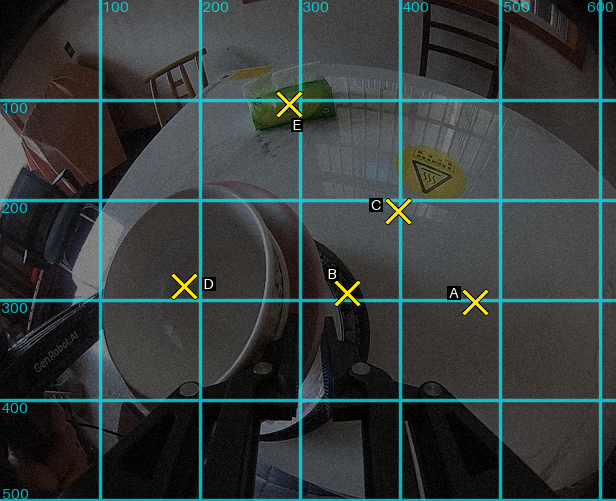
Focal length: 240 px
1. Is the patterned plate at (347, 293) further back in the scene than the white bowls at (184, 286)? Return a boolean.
True
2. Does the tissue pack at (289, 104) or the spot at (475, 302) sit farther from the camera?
The tissue pack at (289, 104)
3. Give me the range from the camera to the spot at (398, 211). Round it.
About 25 cm
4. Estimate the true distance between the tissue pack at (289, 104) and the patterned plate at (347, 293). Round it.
About 29 cm
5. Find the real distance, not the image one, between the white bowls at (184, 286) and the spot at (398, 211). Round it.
About 23 cm
